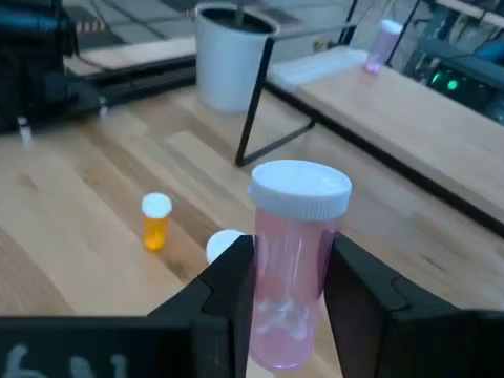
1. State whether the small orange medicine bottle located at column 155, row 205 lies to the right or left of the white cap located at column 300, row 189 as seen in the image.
left
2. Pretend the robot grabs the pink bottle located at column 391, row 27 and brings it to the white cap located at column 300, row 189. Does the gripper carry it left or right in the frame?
left
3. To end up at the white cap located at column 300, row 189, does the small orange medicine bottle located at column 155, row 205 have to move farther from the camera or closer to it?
closer
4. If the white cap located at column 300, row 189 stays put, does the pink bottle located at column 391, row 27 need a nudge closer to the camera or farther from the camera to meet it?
closer
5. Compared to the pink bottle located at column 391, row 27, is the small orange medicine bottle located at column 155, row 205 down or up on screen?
down
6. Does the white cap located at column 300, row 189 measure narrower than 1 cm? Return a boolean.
false
